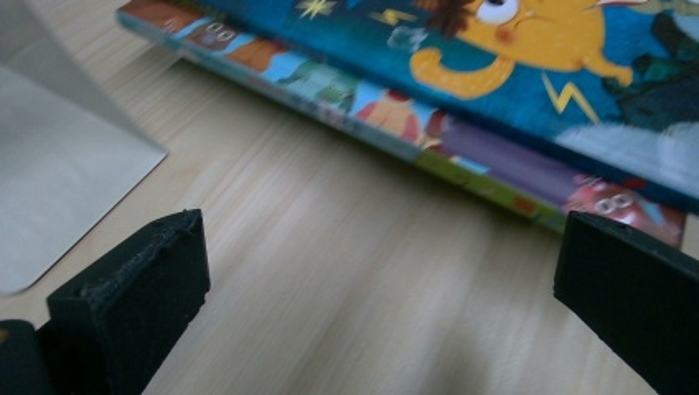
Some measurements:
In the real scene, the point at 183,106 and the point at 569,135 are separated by 183 mm, point to point.
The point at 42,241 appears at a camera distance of 152 mm.
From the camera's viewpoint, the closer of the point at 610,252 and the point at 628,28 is the point at 610,252.
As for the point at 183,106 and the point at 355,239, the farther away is the point at 183,106.
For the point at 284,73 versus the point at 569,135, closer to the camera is the point at 569,135.
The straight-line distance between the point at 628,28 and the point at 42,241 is 267 mm.
